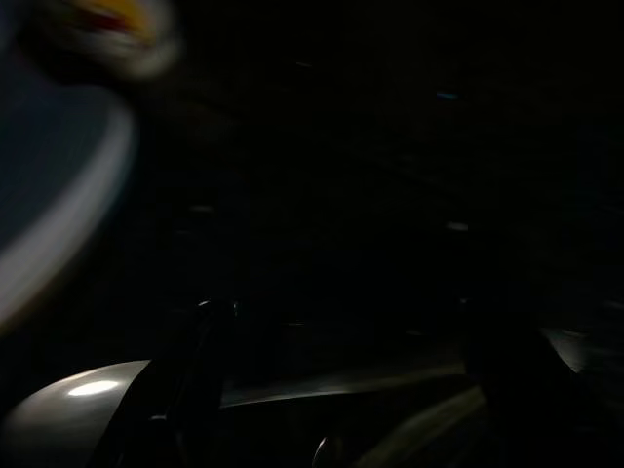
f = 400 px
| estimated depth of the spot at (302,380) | 14.3 centimetres |
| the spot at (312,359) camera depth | 14.7 centimetres |
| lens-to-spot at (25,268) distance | 22.6 centimetres |
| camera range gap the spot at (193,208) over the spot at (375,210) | 4.1 centimetres |
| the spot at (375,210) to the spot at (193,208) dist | 10.6 centimetres |
